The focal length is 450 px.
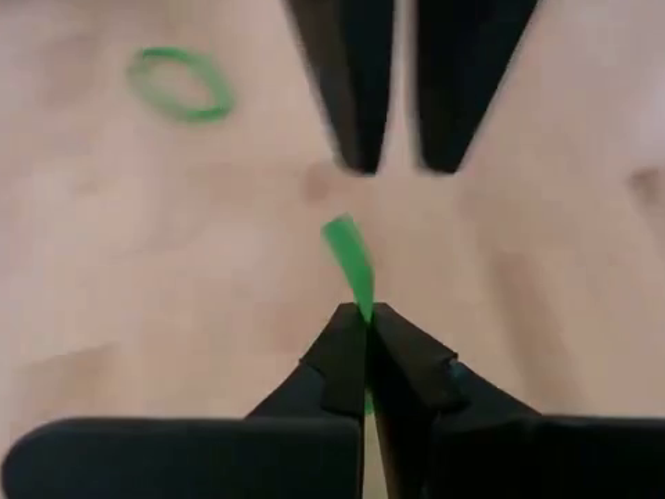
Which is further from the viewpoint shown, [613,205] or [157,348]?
[613,205]

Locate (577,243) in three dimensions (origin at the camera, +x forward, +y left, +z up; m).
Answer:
(0.226, -0.122, 0.003)

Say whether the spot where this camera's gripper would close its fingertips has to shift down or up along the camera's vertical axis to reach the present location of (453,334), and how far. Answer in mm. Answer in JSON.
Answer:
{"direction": "down", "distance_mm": 20}

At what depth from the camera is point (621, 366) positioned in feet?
0.664

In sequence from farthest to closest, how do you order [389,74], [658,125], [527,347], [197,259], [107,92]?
[107,92] → [658,125] → [197,259] → [527,347] → [389,74]

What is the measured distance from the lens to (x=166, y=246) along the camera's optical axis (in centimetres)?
23.1

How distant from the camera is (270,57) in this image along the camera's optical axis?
0.279m

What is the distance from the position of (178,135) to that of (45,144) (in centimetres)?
7.9

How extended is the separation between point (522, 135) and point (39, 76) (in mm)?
296

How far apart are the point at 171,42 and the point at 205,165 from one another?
0.327 feet

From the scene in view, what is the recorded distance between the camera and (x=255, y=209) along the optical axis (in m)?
0.238

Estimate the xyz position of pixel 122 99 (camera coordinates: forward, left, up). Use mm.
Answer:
(270, 128, 91)

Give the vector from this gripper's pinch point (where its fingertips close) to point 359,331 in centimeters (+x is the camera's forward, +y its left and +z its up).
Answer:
(-2.2, 0.3, 0.4)

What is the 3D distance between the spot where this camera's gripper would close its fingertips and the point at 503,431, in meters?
0.068

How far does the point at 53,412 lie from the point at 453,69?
218mm

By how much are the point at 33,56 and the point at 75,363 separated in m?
0.208

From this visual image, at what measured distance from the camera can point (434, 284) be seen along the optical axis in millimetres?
220

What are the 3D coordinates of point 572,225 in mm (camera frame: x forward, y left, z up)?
(230, -122, 12)

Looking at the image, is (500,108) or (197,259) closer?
(197,259)

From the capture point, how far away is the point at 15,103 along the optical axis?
27.1cm

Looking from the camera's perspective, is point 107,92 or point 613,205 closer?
point 613,205

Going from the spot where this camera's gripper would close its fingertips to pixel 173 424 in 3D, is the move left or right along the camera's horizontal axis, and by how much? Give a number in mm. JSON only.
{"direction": "left", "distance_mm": 20}

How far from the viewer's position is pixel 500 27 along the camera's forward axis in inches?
3.26

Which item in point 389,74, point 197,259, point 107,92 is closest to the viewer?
point 389,74

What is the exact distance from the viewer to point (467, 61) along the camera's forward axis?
0.285 feet

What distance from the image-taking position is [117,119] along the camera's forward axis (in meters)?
0.264

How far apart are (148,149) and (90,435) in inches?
9.79
